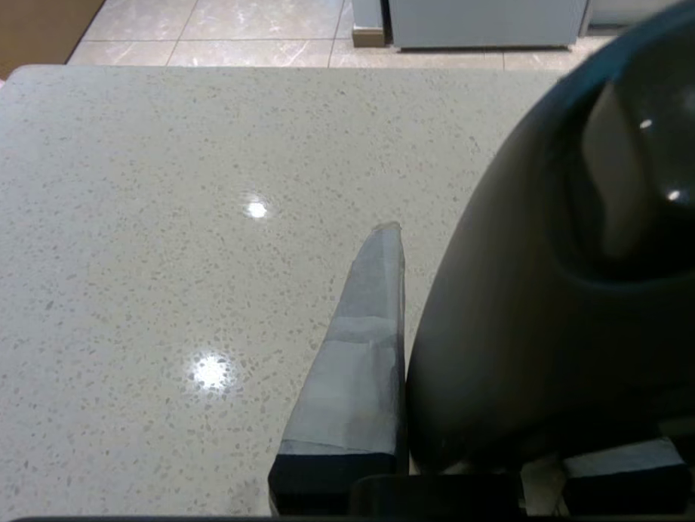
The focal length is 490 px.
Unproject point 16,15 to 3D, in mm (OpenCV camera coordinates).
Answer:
(-1062, -794, 1718)

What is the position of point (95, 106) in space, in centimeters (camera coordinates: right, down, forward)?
(-22.4, -13.9, 46.8)

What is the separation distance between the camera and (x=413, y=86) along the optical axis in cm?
42.0

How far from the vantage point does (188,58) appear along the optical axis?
1911 mm

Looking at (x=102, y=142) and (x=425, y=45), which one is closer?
(x=102, y=142)

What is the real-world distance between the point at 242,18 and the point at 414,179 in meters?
1.913

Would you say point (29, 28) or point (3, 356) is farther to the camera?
point (29, 28)

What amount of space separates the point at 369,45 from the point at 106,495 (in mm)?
1611

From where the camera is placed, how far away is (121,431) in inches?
11.94

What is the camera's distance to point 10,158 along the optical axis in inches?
17.55

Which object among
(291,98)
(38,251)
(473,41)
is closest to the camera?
(38,251)

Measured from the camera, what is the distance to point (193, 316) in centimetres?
33.7

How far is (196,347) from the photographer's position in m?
0.324

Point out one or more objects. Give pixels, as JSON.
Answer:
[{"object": "dark handle", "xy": [558, 328]}]

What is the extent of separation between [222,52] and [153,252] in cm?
174.7

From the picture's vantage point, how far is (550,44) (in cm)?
149.3

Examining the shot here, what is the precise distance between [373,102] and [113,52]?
6.407 feet

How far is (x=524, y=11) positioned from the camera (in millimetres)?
1424
